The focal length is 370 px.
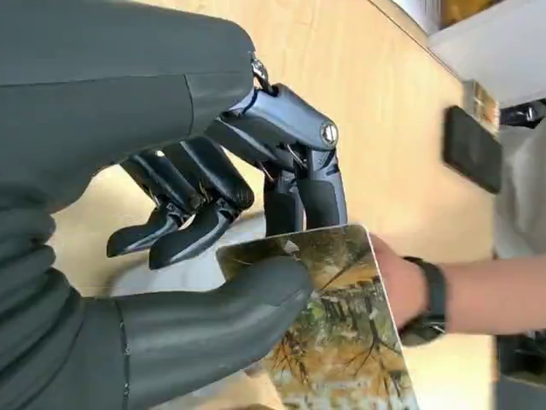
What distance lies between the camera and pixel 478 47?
1.363ft

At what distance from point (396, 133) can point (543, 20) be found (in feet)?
0.62

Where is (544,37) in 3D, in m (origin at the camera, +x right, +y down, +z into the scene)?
(0.296, -0.183, 0.380)

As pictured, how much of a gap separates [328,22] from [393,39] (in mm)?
100

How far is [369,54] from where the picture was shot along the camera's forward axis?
1.202 ft

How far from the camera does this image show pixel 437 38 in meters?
0.43

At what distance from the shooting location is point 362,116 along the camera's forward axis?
35.4cm

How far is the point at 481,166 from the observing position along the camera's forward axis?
482 millimetres

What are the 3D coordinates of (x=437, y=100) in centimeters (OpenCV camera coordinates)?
(20.2, -12.8, 44.1)

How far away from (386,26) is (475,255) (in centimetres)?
33.1

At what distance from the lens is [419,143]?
413mm

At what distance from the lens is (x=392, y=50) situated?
0.39 metres

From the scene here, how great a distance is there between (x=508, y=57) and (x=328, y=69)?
0.833 feet

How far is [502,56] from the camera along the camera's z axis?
421mm
